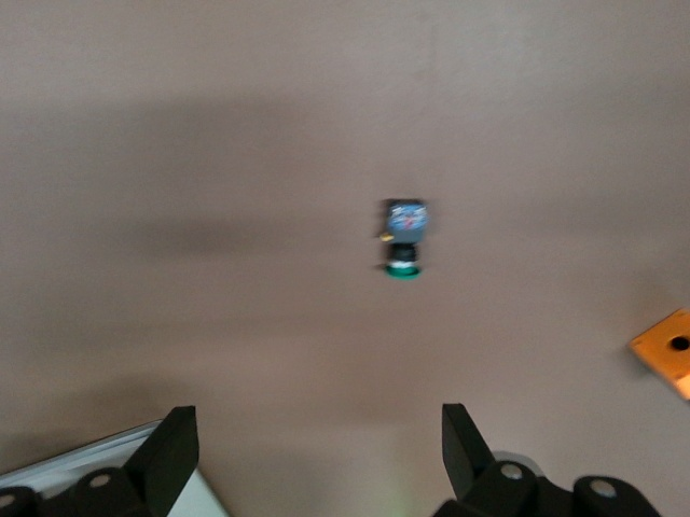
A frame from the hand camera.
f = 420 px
What is the true 3D distance from the orange cube located at (x=667, y=350) to the point at (x=331, y=245), in millimetres? Leave out the unit. Answer: 404
What is the true 3D distance from the point at (x=483, y=241) to the point at (x=42, y=433), in millimetres? Leave out the unit. Answer: 586
What is the true 3D distance from the point at (x=244, y=309) to the point at (x=474, y=183), in millimetres? Leave out the unit. Answer: 282
What is the true 3D distance from the point at (x=101, y=359) to the point at (x=83, y=35), in millimetres? Leave out the unit. Answer: 340
